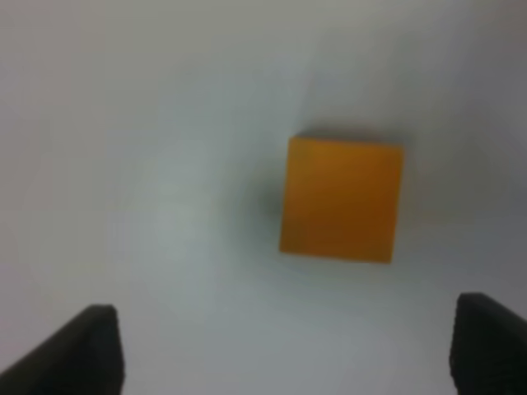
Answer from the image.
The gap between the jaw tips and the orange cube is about 66 mm.
